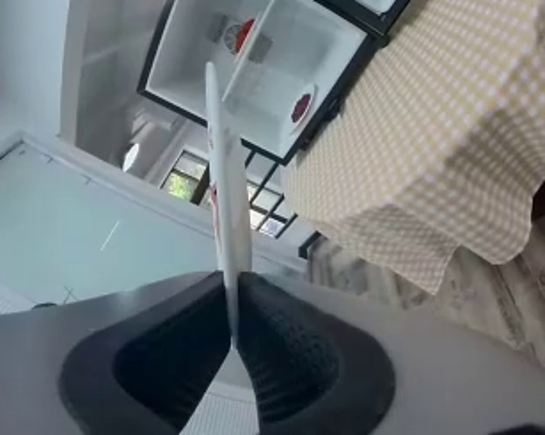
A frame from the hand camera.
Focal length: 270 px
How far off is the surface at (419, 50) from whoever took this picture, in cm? Its depth is about 38 cm.
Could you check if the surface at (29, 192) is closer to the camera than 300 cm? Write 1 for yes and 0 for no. 1
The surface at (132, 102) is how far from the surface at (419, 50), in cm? Somewhere around 403 cm.
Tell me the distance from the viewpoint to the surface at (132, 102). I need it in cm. Maybe 335 cm.
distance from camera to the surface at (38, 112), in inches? Roughly 59 in.
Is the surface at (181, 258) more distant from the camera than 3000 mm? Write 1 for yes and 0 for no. 0
